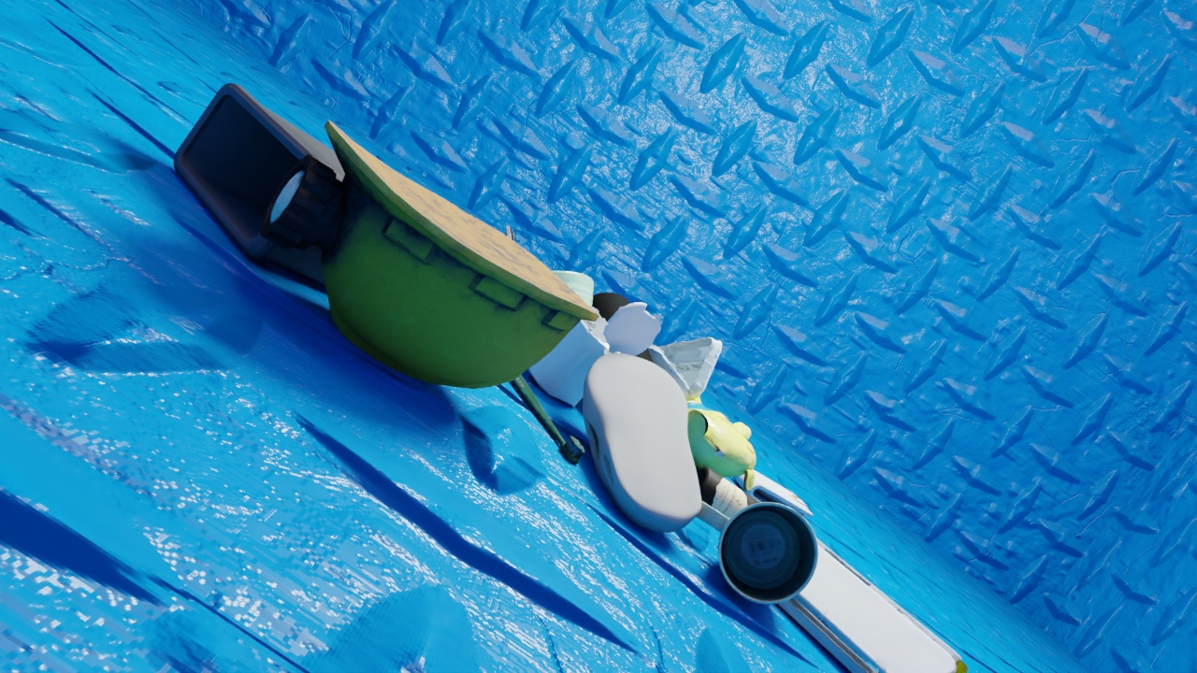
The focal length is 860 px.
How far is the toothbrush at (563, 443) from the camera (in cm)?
85.0
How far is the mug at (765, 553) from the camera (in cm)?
76.6
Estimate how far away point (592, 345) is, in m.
0.939
